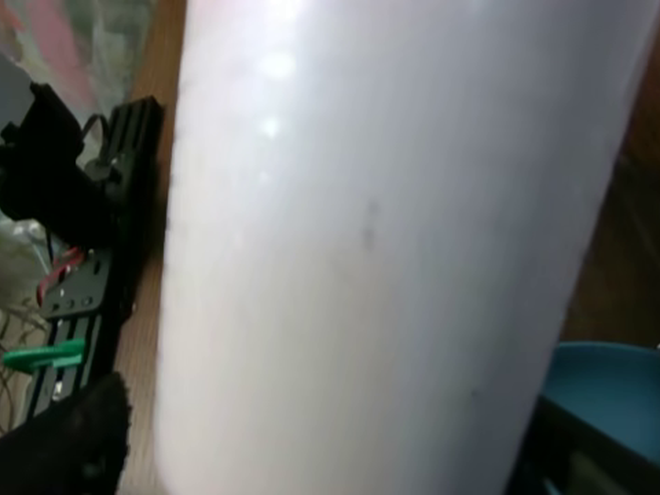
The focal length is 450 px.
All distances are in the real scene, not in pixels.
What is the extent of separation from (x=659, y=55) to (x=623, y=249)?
202mm

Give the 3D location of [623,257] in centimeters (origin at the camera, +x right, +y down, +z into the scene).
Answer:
(19.7, 0.7, 31.7)

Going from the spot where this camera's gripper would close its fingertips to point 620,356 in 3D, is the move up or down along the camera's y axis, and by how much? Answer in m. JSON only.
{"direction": "down", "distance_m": 0.022}

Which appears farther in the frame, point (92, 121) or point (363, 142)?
point (92, 121)

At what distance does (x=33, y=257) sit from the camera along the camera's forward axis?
138.2 centimetres

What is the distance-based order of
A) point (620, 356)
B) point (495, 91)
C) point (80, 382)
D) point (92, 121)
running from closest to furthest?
point (495, 91)
point (620, 356)
point (80, 382)
point (92, 121)

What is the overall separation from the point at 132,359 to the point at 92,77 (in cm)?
79.3

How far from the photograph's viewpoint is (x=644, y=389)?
24.8 centimetres

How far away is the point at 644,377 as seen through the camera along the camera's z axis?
0.801 ft

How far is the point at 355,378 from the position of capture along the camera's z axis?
57 mm

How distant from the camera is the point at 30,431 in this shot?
64 millimetres

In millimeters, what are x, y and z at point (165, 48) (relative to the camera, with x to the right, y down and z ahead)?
(-238, -288, 623)

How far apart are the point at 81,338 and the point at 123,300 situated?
48 millimetres

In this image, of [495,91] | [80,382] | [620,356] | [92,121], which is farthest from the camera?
[92,121]

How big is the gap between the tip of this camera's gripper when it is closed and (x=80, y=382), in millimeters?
335

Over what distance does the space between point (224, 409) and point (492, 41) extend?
57 millimetres

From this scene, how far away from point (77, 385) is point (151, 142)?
287 mm

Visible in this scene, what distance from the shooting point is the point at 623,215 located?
1.094 feet

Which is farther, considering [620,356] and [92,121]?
[92,121]

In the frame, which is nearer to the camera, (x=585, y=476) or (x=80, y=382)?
(x=585, y=476)

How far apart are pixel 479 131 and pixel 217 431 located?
2.07 inches

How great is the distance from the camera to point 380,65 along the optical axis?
0.05 m

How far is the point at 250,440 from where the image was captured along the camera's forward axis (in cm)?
6.1

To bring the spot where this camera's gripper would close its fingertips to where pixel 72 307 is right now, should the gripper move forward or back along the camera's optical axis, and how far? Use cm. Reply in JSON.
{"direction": "forward", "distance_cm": 28.7}

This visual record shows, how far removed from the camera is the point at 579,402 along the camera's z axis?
264mm

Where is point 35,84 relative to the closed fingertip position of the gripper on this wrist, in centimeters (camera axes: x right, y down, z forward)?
(-22.3, -16.3, 23.4)

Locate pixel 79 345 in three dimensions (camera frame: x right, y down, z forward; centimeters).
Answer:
(-21.3, 8.4, 36.1)
